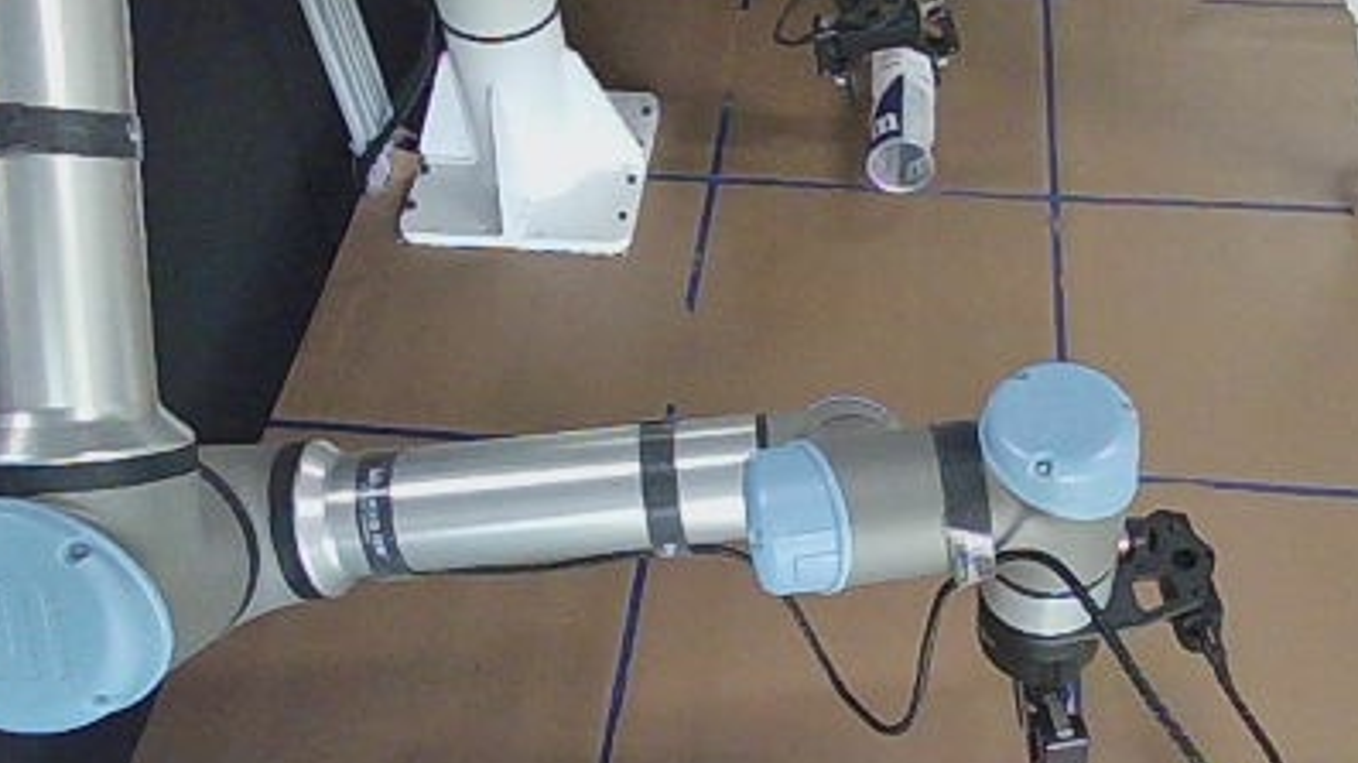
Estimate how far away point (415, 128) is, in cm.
142.9
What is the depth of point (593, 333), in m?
1.345
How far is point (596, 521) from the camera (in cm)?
73.0
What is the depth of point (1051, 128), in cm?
153.3
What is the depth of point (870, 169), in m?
1.475
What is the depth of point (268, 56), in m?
1.385
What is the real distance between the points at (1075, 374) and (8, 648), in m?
0.505
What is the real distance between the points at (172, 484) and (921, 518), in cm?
35.8
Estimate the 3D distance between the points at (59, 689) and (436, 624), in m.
0.567
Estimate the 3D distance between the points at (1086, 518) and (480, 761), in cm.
65.5
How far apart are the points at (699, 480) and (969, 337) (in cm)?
67.6
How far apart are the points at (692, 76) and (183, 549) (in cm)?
112.9
